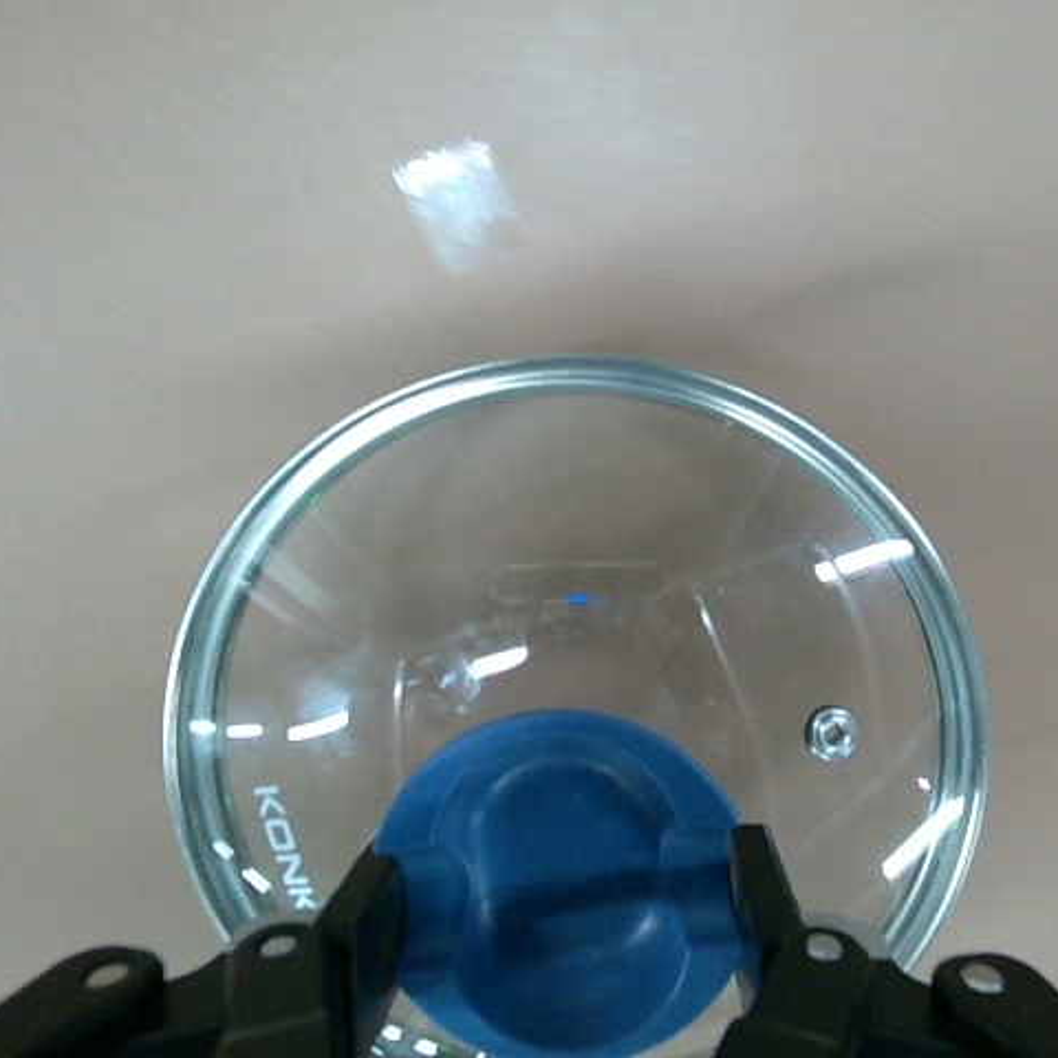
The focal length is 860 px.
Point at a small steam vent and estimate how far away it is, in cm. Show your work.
Position in the image: (829, 732)
Opposite edges: (805, 733), (860, 733)
Size in pixels = 860 - 805 = 55 px
True size: about 1.7 cm
Distance = focal length * true size / size in pixels = 860 * 1.7 / 55 = 26.6 cm
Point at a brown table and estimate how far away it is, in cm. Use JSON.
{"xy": [975, 199], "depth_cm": 24.4}
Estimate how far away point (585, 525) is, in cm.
24.5
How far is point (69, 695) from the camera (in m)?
0.284
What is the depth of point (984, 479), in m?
0.272
